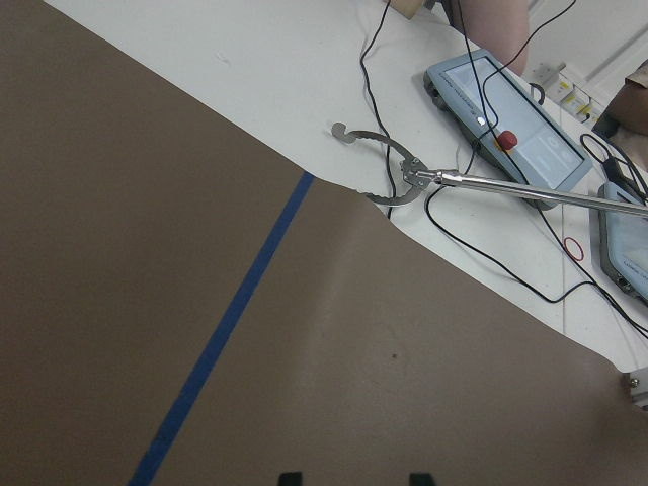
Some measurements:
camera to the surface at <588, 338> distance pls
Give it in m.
around 0.649 meters
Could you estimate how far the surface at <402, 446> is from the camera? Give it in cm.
around 31.9 centimeters
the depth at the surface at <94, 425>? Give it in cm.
around 24.5 centimeters
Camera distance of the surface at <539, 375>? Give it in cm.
around 41.2 centimeters
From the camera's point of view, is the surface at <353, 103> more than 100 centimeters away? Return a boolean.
false
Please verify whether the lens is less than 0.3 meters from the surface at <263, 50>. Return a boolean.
false
